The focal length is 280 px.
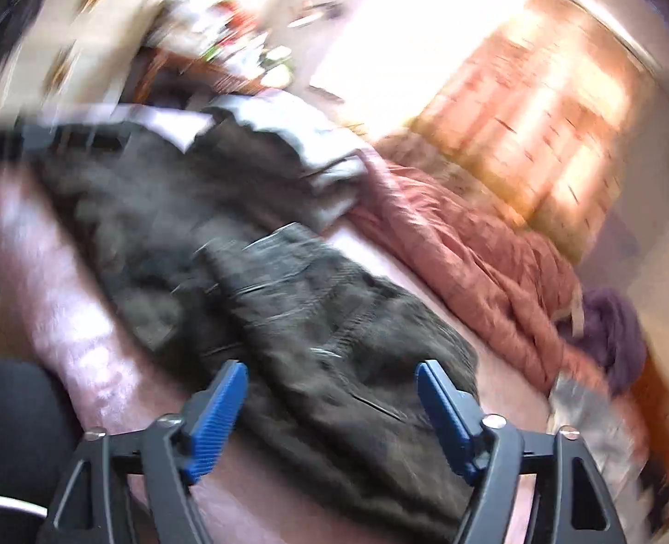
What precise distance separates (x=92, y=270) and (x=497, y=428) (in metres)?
0.248

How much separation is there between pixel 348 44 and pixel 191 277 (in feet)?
5.721

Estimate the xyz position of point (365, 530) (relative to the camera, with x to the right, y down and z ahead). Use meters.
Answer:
(0.019, 0.151, 0.114)

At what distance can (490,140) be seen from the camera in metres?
1.163

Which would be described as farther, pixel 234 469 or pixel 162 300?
pixel 162 300

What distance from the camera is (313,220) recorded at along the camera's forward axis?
1.362 ft

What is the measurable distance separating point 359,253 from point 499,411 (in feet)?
1.087

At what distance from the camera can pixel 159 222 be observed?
207 mm

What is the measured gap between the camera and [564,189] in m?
1.088

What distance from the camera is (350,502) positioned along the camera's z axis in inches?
4.73

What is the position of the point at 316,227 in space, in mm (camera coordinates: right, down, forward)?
(-27, -66, 416)

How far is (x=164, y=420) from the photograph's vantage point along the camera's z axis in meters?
0.063

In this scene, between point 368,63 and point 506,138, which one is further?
point 368,63

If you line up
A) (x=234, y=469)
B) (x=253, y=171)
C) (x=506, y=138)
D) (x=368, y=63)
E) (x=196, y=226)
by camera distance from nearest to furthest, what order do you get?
(x=234, y=469) → (x=196, y=226) → (x=253, y=171) → (x=506, y=138) → (x=368, y=63)

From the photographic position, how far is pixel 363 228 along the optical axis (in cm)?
59.8

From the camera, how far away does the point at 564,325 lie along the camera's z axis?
655mm

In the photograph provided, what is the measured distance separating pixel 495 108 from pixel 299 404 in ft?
5.318

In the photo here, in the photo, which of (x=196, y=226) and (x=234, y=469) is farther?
(x=196, y=226)

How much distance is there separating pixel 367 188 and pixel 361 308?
45.7 centimetres

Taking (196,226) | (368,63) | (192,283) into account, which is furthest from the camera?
(368,63)

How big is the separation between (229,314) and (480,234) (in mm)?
853

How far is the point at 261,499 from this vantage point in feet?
0.355

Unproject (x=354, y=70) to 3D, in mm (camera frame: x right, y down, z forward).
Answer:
(113, -1144, 1311)
